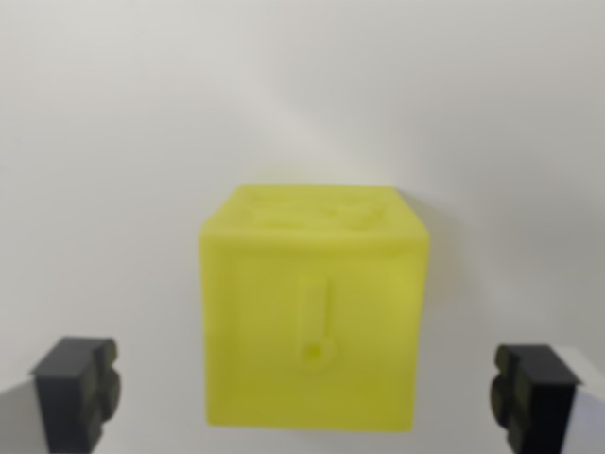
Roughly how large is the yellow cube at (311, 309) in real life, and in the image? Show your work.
Real span ~ 7.4 cm
Edge pixels: (308, 427), (316, 186)
Span in the image = sqrt((316 - 308)**2 + (427 - 186)**2) = 241 px
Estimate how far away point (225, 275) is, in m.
0.121
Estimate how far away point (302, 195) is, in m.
0.154
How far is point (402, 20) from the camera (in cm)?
15.1
